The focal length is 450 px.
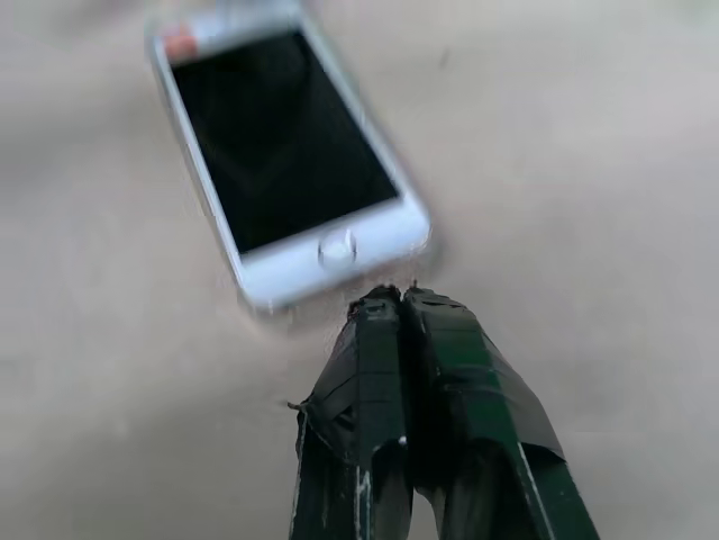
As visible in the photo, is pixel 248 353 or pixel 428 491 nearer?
pixel 428 491

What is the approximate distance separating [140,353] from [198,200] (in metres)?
0.048

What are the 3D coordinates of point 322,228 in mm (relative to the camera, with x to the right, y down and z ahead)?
(-9, -12, 127)

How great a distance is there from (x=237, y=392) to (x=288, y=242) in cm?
4.2

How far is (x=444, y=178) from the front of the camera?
0.455ft

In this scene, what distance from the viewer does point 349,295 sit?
0.124m

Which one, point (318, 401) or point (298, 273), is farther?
point (298, 273)

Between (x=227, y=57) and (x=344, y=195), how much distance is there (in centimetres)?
7.0

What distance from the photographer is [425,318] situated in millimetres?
74

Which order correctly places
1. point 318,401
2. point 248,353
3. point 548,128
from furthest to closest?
point 548,128 → point 248,353 → point 318,401

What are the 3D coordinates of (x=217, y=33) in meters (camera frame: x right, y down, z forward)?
(-0.049, -0.086, 0.159)

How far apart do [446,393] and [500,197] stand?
0.091 m

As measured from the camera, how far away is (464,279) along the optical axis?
0.125 metres

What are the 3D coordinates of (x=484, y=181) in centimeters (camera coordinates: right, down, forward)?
(4.1, -2.8, 13.9)

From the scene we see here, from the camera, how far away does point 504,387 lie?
0.063 meters

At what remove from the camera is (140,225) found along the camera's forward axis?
0.437ft

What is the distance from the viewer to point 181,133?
0.467 ft

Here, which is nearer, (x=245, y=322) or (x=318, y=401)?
(x=318, y=401)

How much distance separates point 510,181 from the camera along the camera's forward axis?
0.457 ft

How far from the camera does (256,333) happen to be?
0.120 metres

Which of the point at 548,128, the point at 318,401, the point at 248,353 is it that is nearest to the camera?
the point at 318,401

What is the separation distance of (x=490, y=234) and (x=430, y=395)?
3.06 inches

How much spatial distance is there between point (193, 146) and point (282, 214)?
0.127ft
